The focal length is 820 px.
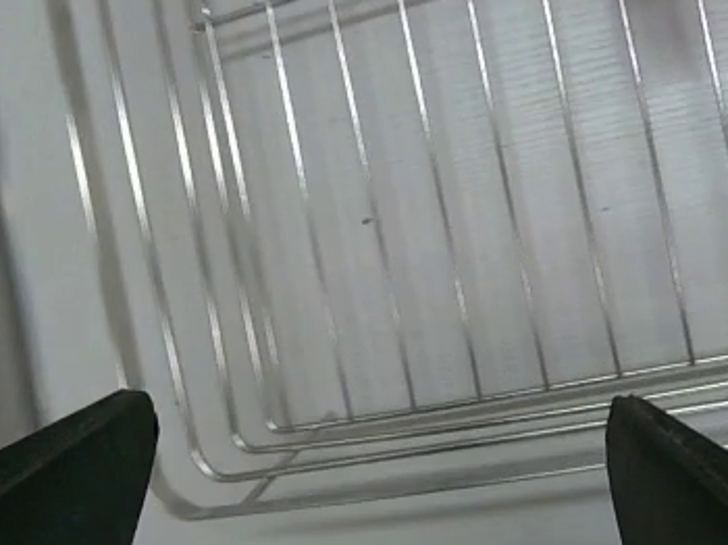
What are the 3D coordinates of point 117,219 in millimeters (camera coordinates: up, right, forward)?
(27, -127, 433)

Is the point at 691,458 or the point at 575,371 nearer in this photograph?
the point at 691,458

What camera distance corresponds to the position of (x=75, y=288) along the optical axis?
0.44 m

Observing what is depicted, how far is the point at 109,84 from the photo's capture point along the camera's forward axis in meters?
0.43

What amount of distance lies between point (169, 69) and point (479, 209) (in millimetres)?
174

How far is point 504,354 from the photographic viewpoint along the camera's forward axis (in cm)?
37.0

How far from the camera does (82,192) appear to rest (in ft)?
1.44

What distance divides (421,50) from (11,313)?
0.26 meters

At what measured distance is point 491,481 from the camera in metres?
0.37

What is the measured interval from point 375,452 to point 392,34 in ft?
0.65

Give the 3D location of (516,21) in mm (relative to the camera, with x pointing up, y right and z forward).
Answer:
(112, 69, 371)

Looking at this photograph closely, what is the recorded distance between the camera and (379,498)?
0.39 meters

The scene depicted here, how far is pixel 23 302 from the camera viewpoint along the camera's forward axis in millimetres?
451

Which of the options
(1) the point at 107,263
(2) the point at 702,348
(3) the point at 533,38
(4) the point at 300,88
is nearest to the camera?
(2) the point at 702,348

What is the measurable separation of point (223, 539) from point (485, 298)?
0.18m

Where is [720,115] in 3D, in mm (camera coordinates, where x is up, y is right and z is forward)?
(66, 151, 342)

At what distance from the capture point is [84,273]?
0.44m

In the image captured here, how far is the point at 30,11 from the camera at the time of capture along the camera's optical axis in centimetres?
45.1

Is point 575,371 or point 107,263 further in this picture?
point 107,263

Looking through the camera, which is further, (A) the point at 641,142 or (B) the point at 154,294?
(B) the point at 154,294

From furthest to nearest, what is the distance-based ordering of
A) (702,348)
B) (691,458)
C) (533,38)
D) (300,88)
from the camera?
(300,88) → (533,38) → (702,348) → (691,458)

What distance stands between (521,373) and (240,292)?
0.14 metres

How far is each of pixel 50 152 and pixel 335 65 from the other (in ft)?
0.54
